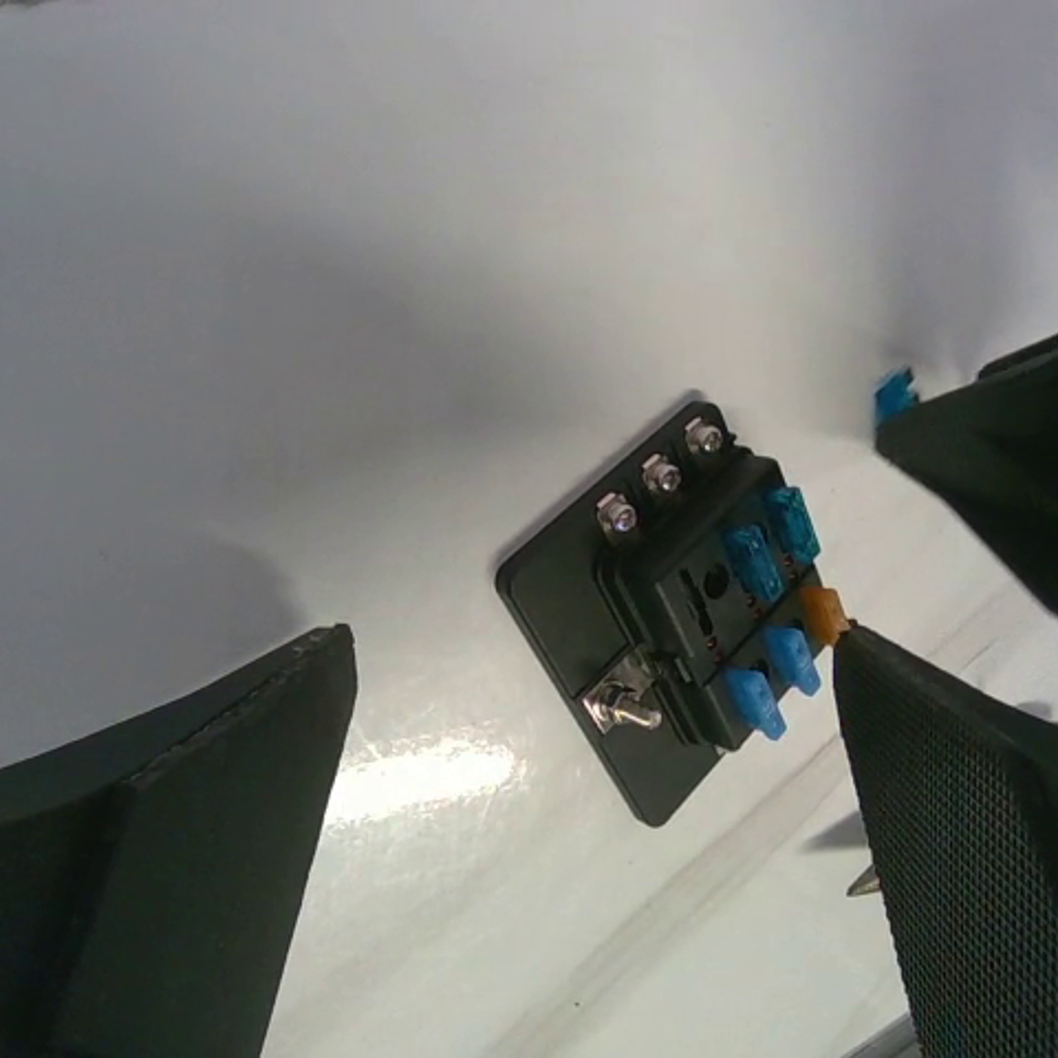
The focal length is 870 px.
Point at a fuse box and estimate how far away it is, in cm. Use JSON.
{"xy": [693, 609], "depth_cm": 18.8}
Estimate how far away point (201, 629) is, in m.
0.149
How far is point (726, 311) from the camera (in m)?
0.220
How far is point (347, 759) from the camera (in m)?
0.169
